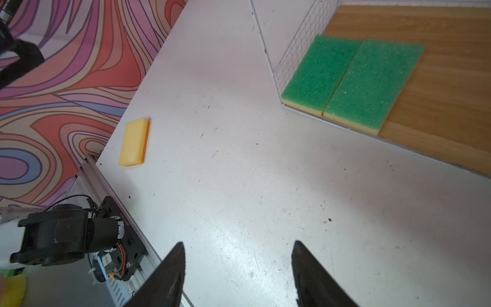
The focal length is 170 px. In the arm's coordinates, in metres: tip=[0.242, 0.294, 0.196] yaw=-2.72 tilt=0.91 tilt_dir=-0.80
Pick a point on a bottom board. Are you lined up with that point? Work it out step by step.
Bottom board: at (438, 119)
Going straight down, the gripper lands at: (288, 235)
Offset right in the image: about 0.190 m
Offset up in the image: about 0.122 m
Image right, in the arm's axes = (cos(yaw), sin(yaw)) = (cos(-2.72), sin(-2.72)) = (-0.912, -0.409)
Image up, in the arm's axes = (-sin(yaw), cos(yaw)) = (0.409, -0.912)
Move = offset right * image right + offset up * image up = 0.190 * (-0.912, -0.409) + 0.122 * (0.409, -0.912) = (-0.123, -0.189) m
Target = tip + move = (0.242, 0.294) + (-0.123, -0.189) = (0.119, 0.105) m
Length of the move = sqrt((-0.123)^2 + (-0.189)^2) = 0.225 m
Lined up (within 0.02 m)? 0.225 >= 0.02, so no
